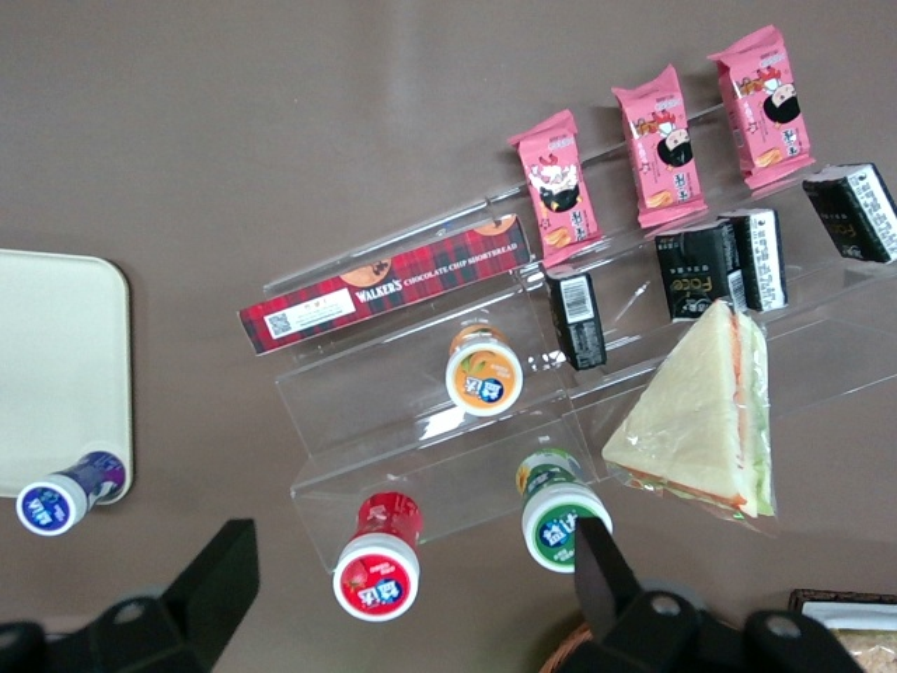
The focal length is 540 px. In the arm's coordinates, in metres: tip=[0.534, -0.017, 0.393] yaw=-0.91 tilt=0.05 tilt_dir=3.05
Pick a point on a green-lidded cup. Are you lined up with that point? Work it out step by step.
Green-lidded cup: at (557, 522)
Spot straight below the gripper: (453, 358)
Gap right in the image ≈ 0.066 m
Gap up in the image ≈ -0.093 m
Image right, in the arm's axes = (cos(yaw), sin(yaw)) = (cos(-0.91), sin(-0.91)) = (0.614, -0.790)
Image up, in the arm's axes = (-sin(yaw), cos(yaw)) = (0.790, 0.614)
Move = gap right · image right + gap up · image up = 0.066 · (0.614, -0.790) + (-0.093) · (0.790, 0.614) = (-0.033, -0.109) m
Goal = tip + move = (0.534, -0.017) + (-0.033, -0.109) = (0.501, -0.126) m
Distance to move = √((-0.033)² + (-0.109)²) = 0.114 m
Lined up (within 0.02 m)? 0.114 ≥ 0.02, so no
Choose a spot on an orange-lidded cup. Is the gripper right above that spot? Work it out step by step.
Orange-lidded cup: at (484, 377)
Spot straight below the gripper: (453, 358)
Gap right in the image ≈ 0.022 m
Gap up in the image ≈ -0.014 m
Image right, in the arm's axes = (cos(yaw), sin(yaw)) = (cos(-0.91), sin(-0.91)) = (0.614, -0.790)
Image up, in the arm's axes = (-sin(yaw), cos(yaw)) = (0.790, 0.614)
Move = gap right · image right + gap up · image up = 0.022 · (0.614, -0.790) + (-0.014) · (0.790, 0.614) = (0.002, -0.026) m
Goal = tip + move = (0.534, -0.017) + (0.002, -0.026) = (0.536, -0.043) m
Distance to move = √(0.002² + (-0.026)²) = 0.026 m
Lined up (within 0.02 m)? 0.026 ≥ 0.02, so no
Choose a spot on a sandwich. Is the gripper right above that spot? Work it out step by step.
Sandwich: at (700, 421)
Spot straight below the gripper: (453, 358)
Gap right in the image ≈ 0.157 m
Gap up in the image ≈ -0.033 m
Image right, in the arm's axes = (cos(yaw), sin(yaw)) = (cos(-0.91), sin(-0.91)) = (0.614, -0.790)
Image up, in the arm's axes = (-sin(yaw), cos(yaw)) = (0.790, 0.614)
Move = gap right · image right + gap up · image up = 0.157 · (0.614, -0.790) + (-0.033) · (0.790, 0.614) = (0.070, -0.144) m
Goal = tip + move = (0.534, -0.017) + (0.070, -0.144) = (0.604, -0.161) m
Distance to move = √(0.070² + (-0.144)²) = 0.160 m
Lined up (within 0.02 m)? 0.160 ≥ 0.02, so no
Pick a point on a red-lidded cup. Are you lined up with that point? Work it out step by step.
Red-lidded cup: at (377, 575)
Spot straight below the gripper: (453, 358)
Gap right in the image ≈ -0.048 m
Gap up in the image ≈ -0.129 m
Image right, in the arm's axes = (cos(yaw), sin(yaw)) = (cos(-0.91), sin(-0.91)) = (0.614, -0.790)
Image up, in the arm's axes = (-sin(yaw), cos(yaw)) = (0.790, 0.614)
Move = gap right · image right + gap up · image up = -0.048 · (0.614, -0.790) + (-0.129) · (0.790, 0.614) = (-0.131, -0.041) m
Goal = tip + move = (0.534, -0.017) + (-0.131, -0.041) = (0.403, -0.058) m
Distance to move = √((-0.131)² + (-0.041)²) = 0.137 m
Lined up (within 0.02 m)? 0.137 ≥ 0.02, so no
